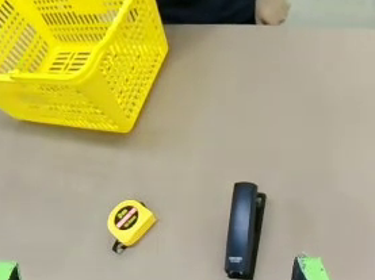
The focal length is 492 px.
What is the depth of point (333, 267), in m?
0.546
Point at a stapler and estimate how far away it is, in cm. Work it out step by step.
Location: (244, 229)
Edges: (237, 279), (251, 183)
Span in the image = √((251 - 237)² + (279 - 183)²) = 97 px
Physical span ≈ 12.0 cm
Distance = focal length · physical span / span in the image = 492 · 12.0 / 97 = 60.9 cm
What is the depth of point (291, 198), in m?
0.621
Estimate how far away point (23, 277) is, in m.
0.715
